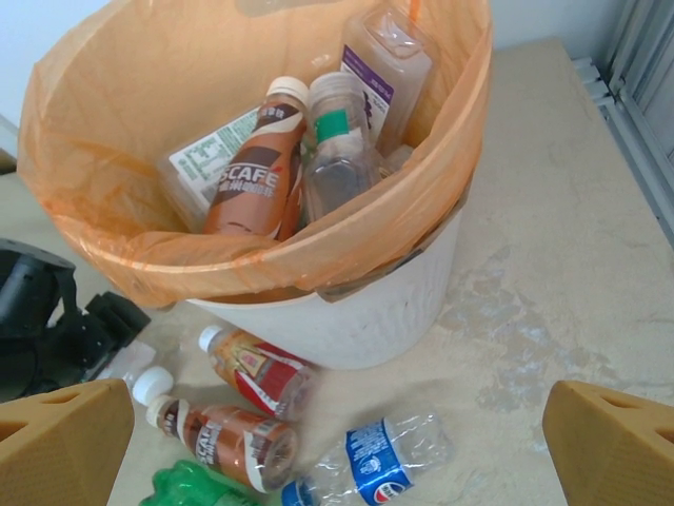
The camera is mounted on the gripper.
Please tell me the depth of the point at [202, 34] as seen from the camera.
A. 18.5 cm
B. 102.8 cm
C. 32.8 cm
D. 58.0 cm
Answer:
C.
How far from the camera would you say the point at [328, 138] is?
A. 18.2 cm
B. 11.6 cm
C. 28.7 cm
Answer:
C.
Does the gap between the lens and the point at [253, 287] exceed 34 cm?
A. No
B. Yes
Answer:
A.
